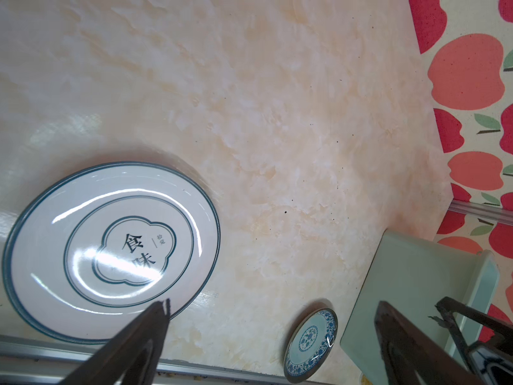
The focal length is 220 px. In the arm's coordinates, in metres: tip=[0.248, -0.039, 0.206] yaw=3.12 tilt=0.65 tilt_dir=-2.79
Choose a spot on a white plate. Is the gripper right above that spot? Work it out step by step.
White plate: at (113, 242)
Going straight down, the gripper lands at: (175, 201)
Gap right in the image ≈ -0.062 m
Gap up in the image ≈ -0.031 m
Image right, in the arm's axes = (cos(yaw), sin(yaw)) = (cos(3.12), sin(3.12)) = (-1.000, 0.022)
Image up, in the arm's axes = (-sin(yaw), cos(yaw)) = (-0.022, -1.000)
Move = gap right × image right + gap up × image up = -0.062 × (-1.000, 0.022) + (-0.031) × (-0.022, -1.000) = (0.063, 0.030) m
Goal = tip + move = (0.248, -0.039) + (0.063, 0.030) = (0.311, -0.009) m
Distance to move = √(0.063² + 0.030²) = 0.070 m
Lined up (within 0.02 m)? 0.070 ≥ 0.02, so no
